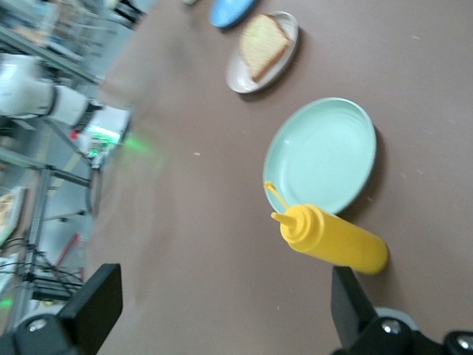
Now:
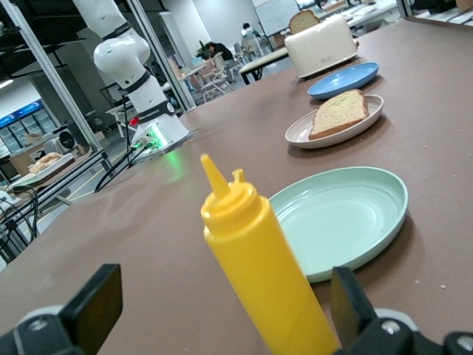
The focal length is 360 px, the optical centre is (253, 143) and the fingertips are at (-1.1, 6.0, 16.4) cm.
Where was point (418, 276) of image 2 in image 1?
[403, 171]
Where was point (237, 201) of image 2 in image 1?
[306, 225]
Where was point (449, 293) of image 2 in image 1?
[426, 174]
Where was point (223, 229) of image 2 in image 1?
[310, 243]
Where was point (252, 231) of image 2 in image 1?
[323, 233]
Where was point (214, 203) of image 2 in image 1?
[292, 233]
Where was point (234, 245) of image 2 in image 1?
[318, 247]
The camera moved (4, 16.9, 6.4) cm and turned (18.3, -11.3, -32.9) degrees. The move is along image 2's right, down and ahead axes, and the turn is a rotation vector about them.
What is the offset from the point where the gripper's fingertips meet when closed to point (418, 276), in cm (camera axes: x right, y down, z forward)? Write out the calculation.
In image 1: (403, 171)
Lens distortion: small
Corrected for the turn = (403, 171) rotated by (-18.3, 11.3, 32.9) degrees = (430, 421)
Shift in y = 421 − 276 = 145 px
Pixels from centre = 421 − 143 = 278 px
Depth = (focal length × move down − pixels from centre × move ahead) / shift = (360 × 16.9 − 278 × 6.4) / 145 = (6084 − 1779.2) / 145 = 4304.8 / 145 = 29.7 cm
Right of the camera ≈ 13.8 cm
Down from the camera ≈ 11.1 cm
From the fingertips = (right, down, depth) − fingertips = (13.8, 11.1, 29.7) − (-1.1, 6.0, 16.4) = (14.9, 5.1, 13.3) cm
Between the fingers? no
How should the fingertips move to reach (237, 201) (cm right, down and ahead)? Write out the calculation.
In image 1: (306, 225)
Lens distortion: small
Corrected for the turn = (306, 225) rotated by (-18.3, 11.3, 32.9) degrees = (291, 402)
Shift in y = 402 − 201 = 201 px
Pixels from centre = 402 − 143 = 259 px
Depth = (focal length × move down − pixels from centre × move ahead) / shift = (360 × 16.9 − 259 × 6.4) / 201 = (6084 − 1657.6) / 201 = 4426.4 / 201 = 22.0 cm
Right of the camera = (x − centre x) × depth / focal length = (237 − 253) × 22.0 / 360 = -1.0 cm
Down from the camera = (y − centre y) × depth / focal length = (201 − 143) × 22.0 / 360 = 3.5 cm
From the fingertips = (right, down, depth) − fingertips = (-1.0, 3.5, 22.0) − (-1.1, 6.0, 16.4) = (0.1, -2.5, 5.6) cm
Between the fingers? no
